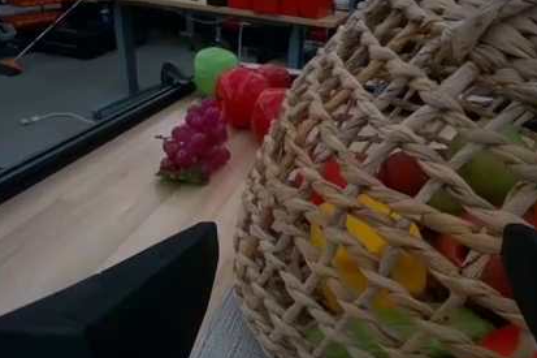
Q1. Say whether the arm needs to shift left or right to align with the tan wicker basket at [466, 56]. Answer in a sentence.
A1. With the gripper as reference, the tan wicker basket at [466, 56] sits to the right.

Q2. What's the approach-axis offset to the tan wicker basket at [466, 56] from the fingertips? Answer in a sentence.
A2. The approach-axis offset between the TCP and the tan wicker basket at [466, 56] is 2.1 inches.

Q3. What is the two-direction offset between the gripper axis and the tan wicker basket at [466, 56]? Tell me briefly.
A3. It's 1.4 inches right and 1.7 inches up.

